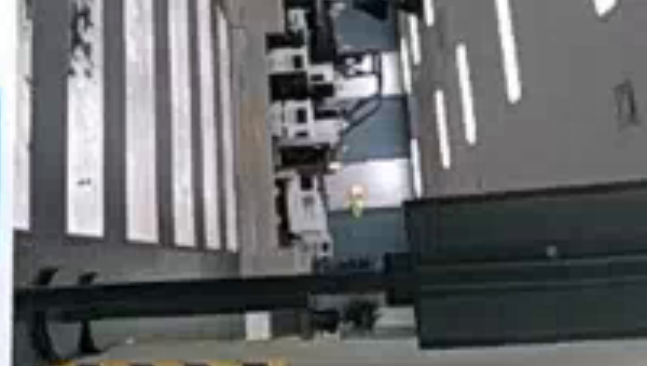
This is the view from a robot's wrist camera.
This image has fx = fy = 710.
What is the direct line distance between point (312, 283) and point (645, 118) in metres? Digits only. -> 3.2
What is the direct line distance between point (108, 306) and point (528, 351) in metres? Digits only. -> 1.4
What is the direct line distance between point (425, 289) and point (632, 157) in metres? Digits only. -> 3.3
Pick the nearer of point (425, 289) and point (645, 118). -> point (425, 289)
